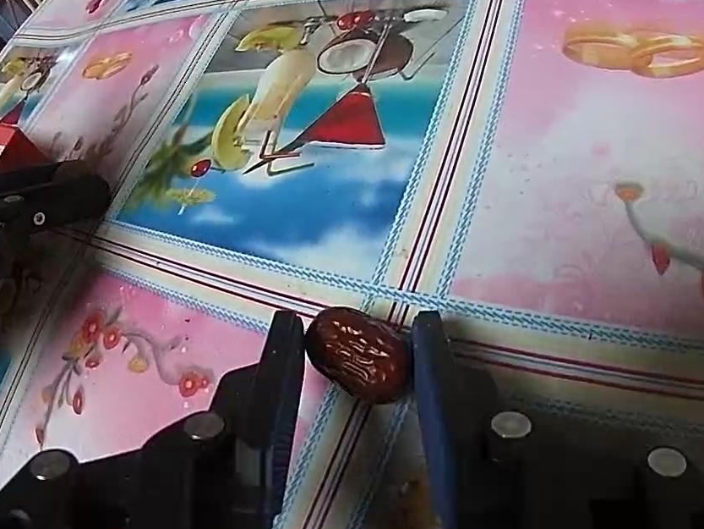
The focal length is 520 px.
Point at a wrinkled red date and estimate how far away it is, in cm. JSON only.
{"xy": [359, 358], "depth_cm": 11.7}
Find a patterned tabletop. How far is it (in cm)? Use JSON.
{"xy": [659, 145], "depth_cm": 13.2}
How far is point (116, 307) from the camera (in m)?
0.175
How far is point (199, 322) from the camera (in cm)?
15.8
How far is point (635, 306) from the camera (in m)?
0.112
